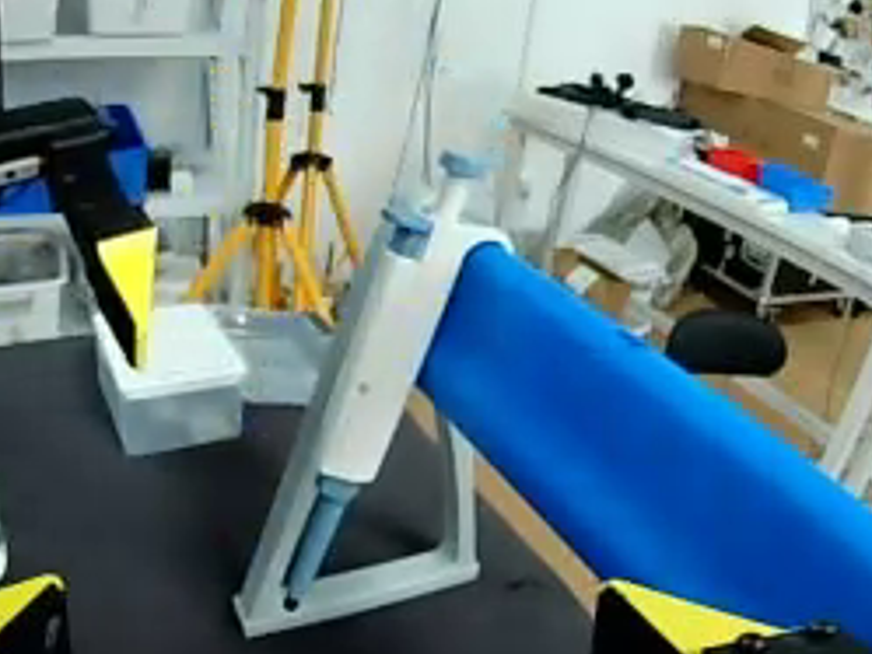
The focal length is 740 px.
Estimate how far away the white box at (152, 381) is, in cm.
58.7
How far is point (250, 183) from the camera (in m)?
1.964
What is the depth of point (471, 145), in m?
2.801
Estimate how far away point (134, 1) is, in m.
1.550
